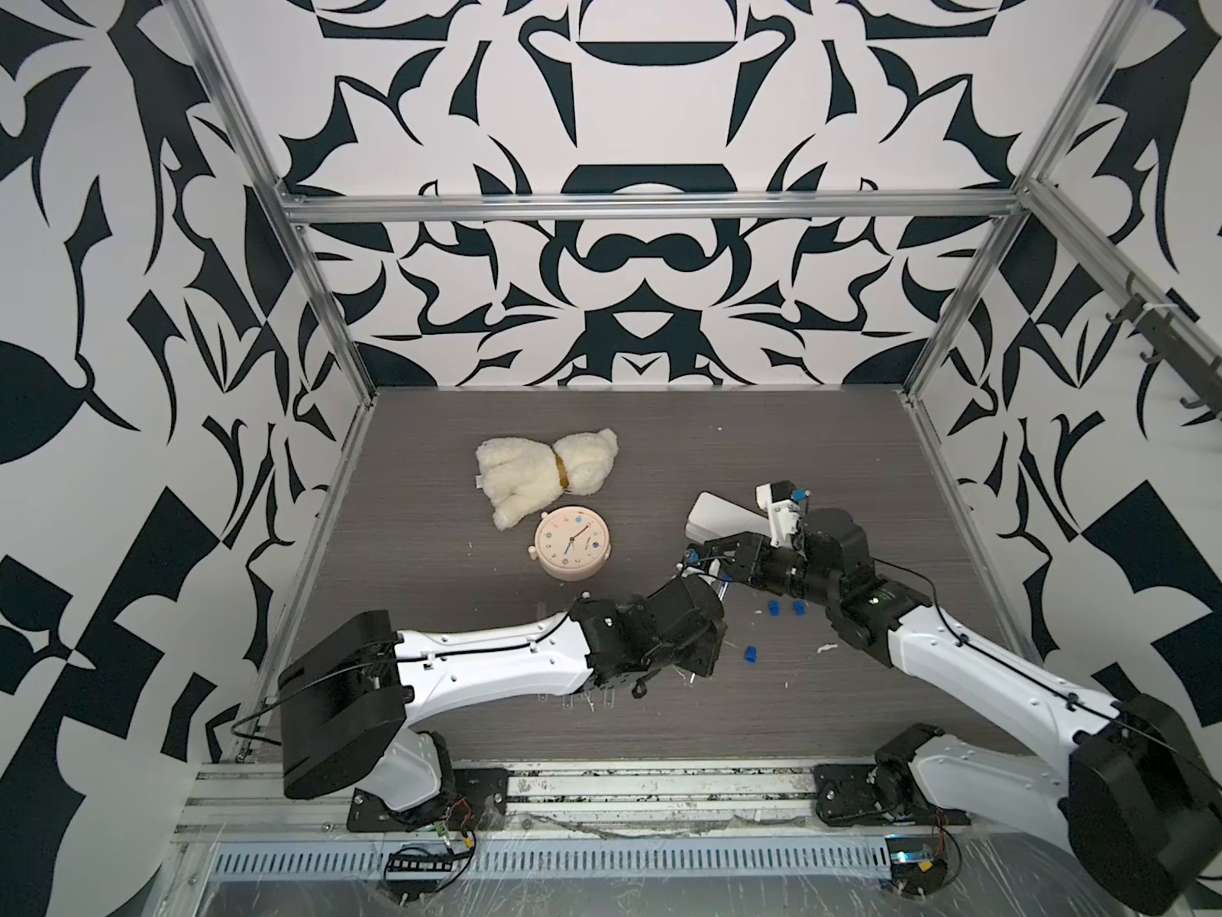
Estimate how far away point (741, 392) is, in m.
1.259
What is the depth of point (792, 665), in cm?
87.1
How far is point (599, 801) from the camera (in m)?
0.767
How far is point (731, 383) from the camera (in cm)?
126.8
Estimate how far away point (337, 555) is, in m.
1.014
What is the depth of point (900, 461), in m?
1.119
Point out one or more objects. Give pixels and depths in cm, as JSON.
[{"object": "aluminium base rail", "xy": [743, 805], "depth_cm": 75.6}, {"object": "pink round alarm clock", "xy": [572, 542], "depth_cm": 96.9}, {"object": "white rectangular box", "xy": [710, 517], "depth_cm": 98.8}, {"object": "cream plush dog toy", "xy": [518, 476], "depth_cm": 96.4}]
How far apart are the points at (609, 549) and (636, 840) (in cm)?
40.6
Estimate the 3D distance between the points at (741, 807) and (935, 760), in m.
0.261
